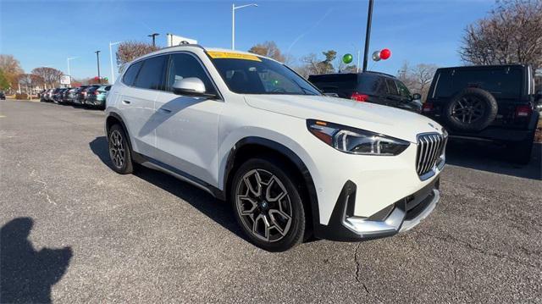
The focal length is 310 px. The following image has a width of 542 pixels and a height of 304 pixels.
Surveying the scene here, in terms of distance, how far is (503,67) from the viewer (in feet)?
19.4

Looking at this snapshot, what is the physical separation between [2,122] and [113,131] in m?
10.1

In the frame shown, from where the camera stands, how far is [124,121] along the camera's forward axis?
439 centimetres

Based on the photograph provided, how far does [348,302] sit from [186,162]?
207 cm

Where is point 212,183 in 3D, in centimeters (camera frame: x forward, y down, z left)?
(306, 31, 57)

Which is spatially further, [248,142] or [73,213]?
[73,213]

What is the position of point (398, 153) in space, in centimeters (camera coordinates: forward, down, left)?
(226, 1, -92)

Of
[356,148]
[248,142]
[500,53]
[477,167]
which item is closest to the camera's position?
[356,148]

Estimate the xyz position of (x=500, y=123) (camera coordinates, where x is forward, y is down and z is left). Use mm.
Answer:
(5648, -520, -4138)

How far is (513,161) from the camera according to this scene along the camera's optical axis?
6.16 m

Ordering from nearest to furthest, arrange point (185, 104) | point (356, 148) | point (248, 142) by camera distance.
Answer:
point (356, 148) → point (248, 142) → point (185, 104)

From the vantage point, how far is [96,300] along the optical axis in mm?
2047

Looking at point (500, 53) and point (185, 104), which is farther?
point (500, 53)

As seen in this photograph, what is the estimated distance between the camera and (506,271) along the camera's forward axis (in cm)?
247

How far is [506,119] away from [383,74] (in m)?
3.26

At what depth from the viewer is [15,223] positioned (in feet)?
9.95

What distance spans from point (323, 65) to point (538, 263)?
159ft

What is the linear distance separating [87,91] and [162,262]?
2066 cm

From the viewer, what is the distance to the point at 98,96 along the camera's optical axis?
60.4 feet

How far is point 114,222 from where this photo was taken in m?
3.15

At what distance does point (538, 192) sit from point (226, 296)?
472 centimetres

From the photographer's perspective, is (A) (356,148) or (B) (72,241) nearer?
(A) (356,148)

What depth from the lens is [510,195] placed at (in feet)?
14.1
